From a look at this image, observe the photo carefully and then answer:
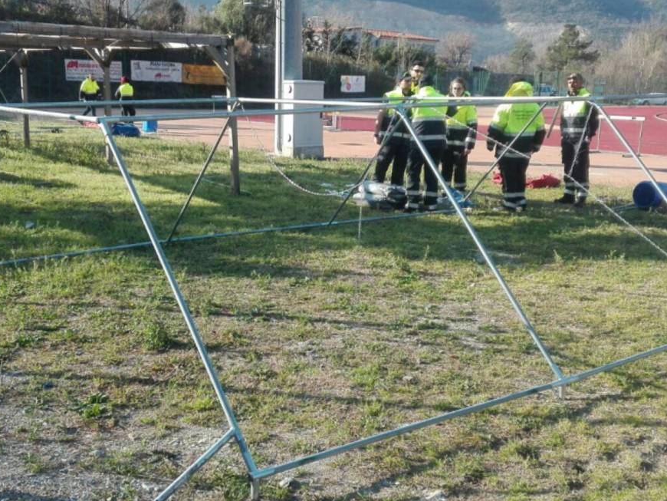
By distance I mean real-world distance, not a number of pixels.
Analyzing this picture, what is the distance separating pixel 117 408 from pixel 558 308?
3.81m

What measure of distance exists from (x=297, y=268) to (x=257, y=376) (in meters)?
2.54

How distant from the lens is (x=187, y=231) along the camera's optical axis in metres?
8.59

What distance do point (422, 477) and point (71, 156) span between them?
1244 cm

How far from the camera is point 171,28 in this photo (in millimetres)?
46846

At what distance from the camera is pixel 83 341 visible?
534 cm

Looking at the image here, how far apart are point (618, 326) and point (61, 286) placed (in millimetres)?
4582

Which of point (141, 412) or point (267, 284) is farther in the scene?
point (267, 284)

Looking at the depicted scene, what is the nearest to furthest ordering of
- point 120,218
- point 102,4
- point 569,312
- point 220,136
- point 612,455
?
point 612,455
point 569,312
point 220,136
point 120,218
point 102,4

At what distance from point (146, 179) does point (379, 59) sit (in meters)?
41.5

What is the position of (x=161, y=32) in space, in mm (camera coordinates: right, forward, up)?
(-2817, 12366, 3564)

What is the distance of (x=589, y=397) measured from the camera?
478 centimetres

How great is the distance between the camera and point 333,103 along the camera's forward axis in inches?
254

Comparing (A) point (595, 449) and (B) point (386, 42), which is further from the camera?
(B) point (386, 42)

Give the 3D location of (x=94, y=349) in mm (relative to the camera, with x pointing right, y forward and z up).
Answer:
(-1647, 5217, -682)

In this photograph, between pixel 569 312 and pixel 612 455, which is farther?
pixel 569 312

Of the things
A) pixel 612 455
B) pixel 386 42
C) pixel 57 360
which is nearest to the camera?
pixel 612 455

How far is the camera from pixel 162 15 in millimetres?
49365

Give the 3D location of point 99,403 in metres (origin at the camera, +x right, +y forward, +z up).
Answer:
(-1.37, 4.44, -0.89)

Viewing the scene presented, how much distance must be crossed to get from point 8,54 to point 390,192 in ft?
96.9

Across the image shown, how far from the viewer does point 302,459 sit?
11.5ft

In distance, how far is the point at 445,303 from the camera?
6537 mm

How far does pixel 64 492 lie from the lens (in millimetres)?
3539
